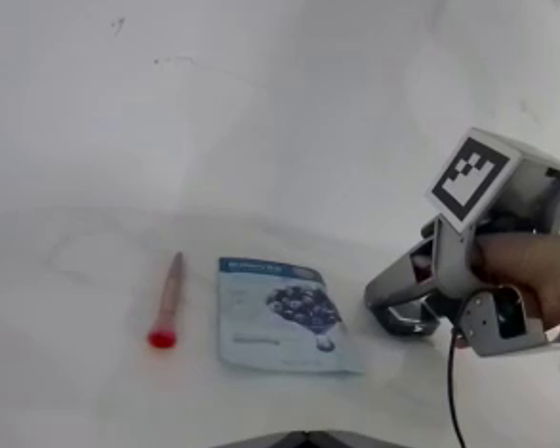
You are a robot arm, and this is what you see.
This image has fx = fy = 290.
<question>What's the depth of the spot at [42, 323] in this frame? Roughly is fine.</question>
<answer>152 mm.</answer>
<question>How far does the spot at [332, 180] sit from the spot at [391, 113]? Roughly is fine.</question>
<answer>122 mm.</answer>
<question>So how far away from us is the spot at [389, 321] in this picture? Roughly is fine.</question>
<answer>248 mm.</answer>
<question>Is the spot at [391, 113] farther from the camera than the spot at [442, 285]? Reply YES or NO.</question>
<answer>YES.</answer>
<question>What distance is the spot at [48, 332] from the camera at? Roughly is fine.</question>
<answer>147 mm.</answer>
